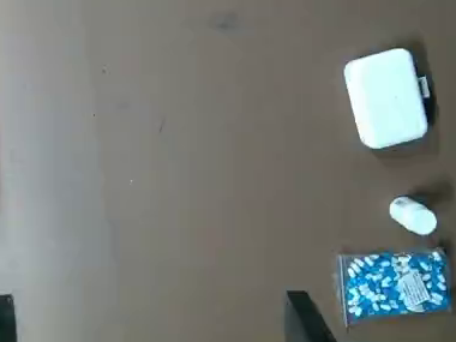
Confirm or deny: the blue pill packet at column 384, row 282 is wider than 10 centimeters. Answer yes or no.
no
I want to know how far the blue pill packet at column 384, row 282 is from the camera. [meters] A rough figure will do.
0.58 meters
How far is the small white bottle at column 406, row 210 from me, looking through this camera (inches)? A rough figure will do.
21 inches
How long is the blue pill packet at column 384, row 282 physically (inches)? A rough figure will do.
5 inches
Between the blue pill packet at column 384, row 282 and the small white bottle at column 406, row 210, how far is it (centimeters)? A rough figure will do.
10 centimeters
